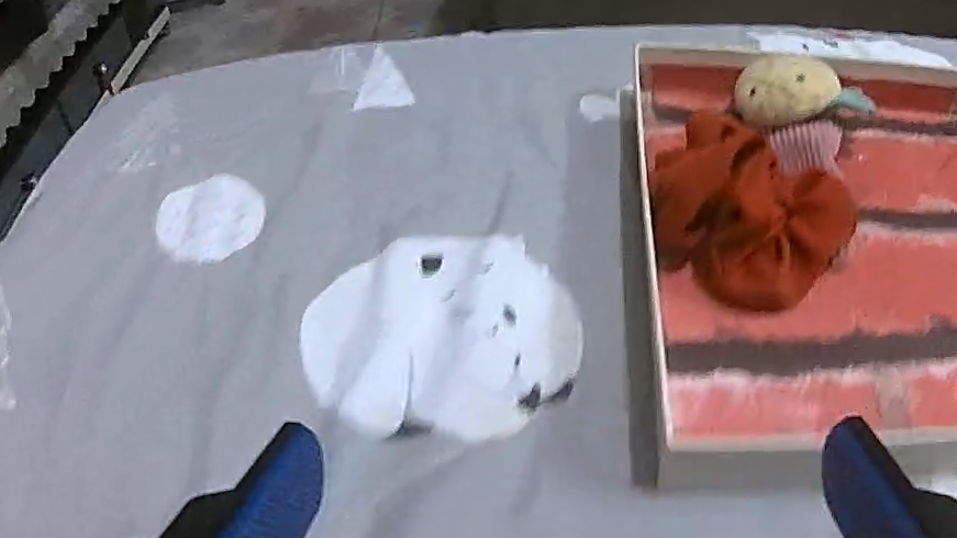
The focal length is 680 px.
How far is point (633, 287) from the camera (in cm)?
27.7
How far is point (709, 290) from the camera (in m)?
0.272
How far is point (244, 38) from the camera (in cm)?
203.2
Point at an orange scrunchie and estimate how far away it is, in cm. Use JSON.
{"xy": [759, 233], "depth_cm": 25.1}
